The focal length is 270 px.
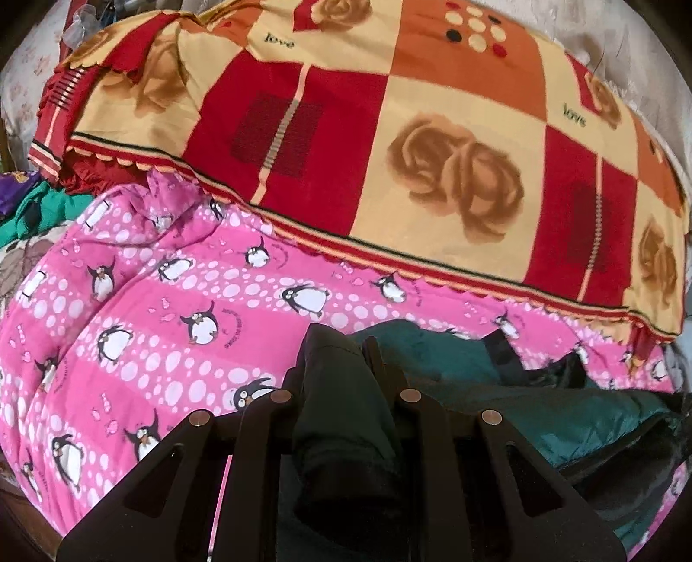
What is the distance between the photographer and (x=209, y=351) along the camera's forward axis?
22.4cm

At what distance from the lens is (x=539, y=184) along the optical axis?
0.299 meters

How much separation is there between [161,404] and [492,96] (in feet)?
1.825

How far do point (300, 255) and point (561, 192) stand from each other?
1.372 ft

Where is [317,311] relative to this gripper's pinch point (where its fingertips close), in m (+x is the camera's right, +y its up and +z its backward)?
(-0.027, 0.004, -0.155)

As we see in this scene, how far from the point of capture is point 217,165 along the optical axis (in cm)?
31.8

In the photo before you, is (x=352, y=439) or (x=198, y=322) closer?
(x=352, y=439)

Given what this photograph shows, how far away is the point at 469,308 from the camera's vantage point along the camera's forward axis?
0.361 metres

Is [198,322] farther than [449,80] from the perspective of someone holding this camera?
No

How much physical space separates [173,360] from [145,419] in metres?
0.067

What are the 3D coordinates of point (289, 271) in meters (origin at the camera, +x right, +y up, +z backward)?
(-0.069, 0.015, -0.337)

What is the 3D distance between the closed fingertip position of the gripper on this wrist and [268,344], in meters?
0.130

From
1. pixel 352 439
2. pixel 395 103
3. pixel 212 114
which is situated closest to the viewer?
pixel 352 439

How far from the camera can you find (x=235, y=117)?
313 millimetres

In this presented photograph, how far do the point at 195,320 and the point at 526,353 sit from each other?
42.6 centimetres

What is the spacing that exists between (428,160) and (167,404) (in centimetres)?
41.2

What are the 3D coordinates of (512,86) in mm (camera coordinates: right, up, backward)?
(268, 311, -267)

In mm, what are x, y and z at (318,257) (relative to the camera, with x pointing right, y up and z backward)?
(-33, 37, -369)

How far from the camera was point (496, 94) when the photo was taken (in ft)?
0.917

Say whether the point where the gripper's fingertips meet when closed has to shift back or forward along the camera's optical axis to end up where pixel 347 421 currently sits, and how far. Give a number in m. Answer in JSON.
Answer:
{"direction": "back", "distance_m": 0.062}

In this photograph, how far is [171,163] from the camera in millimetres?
267

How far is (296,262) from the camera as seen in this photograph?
0.354 metres

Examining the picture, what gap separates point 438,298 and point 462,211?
128mm

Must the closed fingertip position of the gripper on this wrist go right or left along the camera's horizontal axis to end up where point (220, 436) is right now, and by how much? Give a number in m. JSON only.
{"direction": "left", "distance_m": 0.037}

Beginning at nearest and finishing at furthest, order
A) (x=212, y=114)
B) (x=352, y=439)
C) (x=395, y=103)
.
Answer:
1. (x=352, y=439)
2. (x=212, y=114)
3. (x=395, y=103)

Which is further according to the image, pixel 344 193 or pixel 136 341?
pixel 344 193

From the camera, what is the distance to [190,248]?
0.337m
